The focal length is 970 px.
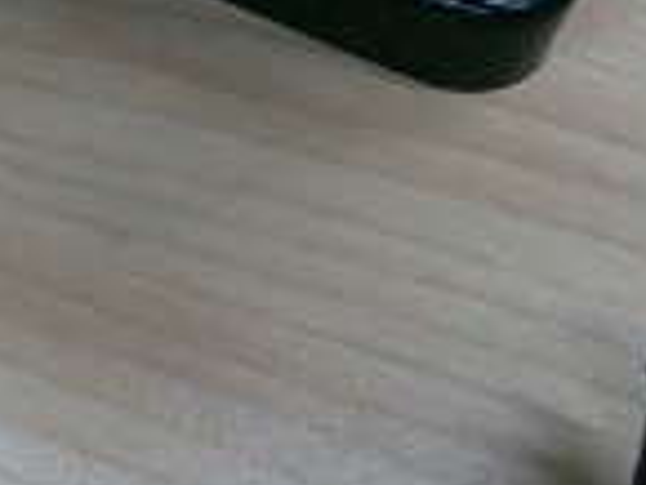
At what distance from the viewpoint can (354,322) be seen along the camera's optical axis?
110 millimetres

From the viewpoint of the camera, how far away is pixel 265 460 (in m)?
0.100

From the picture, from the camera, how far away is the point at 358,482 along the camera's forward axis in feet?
0.332

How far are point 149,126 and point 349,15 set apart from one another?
29 mm

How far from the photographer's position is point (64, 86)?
0.118 metres

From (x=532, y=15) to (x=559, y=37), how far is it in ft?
0.051

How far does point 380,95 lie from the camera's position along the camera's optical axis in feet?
0.419

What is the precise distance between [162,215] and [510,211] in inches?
1.60

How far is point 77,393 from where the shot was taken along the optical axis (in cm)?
9.9

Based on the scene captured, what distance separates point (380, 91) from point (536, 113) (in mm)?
19

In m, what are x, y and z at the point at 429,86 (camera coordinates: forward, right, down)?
(0.130, 0.012, -0.019)

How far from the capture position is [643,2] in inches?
5.69

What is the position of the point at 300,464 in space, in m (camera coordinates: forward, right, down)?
(0.101, -0.003, 0.023)

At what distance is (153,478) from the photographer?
0.096 meters

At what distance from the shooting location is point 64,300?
0.104 metres

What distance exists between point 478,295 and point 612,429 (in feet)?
0.063

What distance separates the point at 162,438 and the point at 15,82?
0.163 ft

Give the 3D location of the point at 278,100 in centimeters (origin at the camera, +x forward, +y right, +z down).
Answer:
(12.4, -0.6, -1.8)
